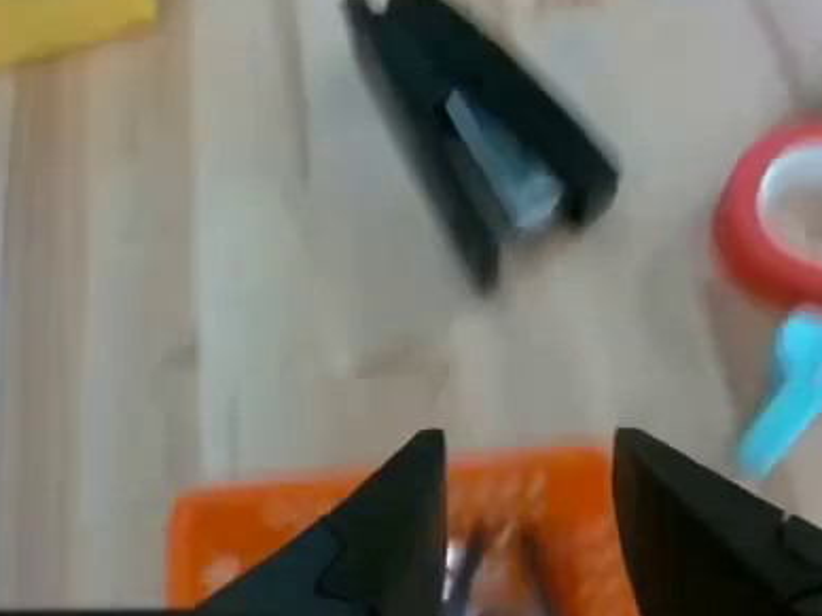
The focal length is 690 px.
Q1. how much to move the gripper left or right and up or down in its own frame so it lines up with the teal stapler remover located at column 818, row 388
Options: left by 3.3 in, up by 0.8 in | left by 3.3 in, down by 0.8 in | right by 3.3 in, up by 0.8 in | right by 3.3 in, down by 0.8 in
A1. right by 3.3 in, down by 0.8 in

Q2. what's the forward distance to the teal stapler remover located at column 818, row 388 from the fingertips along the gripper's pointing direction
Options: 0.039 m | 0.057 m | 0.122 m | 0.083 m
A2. 0.083 m

